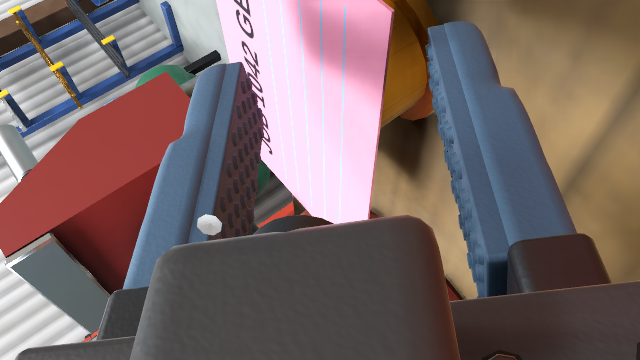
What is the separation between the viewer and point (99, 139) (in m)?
0.333

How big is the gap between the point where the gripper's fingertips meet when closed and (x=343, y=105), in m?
0.022

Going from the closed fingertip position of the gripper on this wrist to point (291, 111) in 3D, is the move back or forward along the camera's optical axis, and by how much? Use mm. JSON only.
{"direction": "forward", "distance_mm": 56}

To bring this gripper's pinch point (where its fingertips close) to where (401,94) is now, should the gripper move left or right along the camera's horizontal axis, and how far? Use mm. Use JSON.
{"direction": "right", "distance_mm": 20}

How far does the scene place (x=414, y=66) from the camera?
0.562 ft

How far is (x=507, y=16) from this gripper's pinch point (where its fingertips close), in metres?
0.049

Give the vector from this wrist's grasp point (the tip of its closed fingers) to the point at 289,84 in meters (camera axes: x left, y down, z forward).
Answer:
(0.013, -0.006, 0.044)

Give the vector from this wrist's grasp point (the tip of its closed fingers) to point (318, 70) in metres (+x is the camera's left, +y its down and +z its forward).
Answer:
(0.005, -0.006, 0.022)

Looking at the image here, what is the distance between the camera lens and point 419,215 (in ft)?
0.816

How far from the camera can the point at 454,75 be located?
0.103 meters

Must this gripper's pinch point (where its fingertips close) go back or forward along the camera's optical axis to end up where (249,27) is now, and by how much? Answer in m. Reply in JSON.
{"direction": "forward", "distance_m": 0.045}

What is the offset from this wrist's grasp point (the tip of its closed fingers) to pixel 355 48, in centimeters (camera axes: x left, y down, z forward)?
(-0.3, -0.7, 0.1)

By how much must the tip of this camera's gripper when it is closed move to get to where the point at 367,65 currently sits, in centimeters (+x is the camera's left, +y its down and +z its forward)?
(-0.6, -0.3, 0.0)

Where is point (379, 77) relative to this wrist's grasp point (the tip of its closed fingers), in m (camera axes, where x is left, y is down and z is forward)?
(-0.009, 0.000, -0.001)

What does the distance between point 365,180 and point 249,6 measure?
0.059 m

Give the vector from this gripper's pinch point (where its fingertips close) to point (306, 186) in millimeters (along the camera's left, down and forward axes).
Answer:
(9, 25, 87)

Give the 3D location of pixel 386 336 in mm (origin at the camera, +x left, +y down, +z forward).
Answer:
(-5, 11, 40)

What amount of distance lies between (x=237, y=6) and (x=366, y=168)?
62mm

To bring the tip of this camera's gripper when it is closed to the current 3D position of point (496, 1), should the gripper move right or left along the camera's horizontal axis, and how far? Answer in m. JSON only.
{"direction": "right", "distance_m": 0.040}

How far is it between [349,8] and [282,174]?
0.118 metres
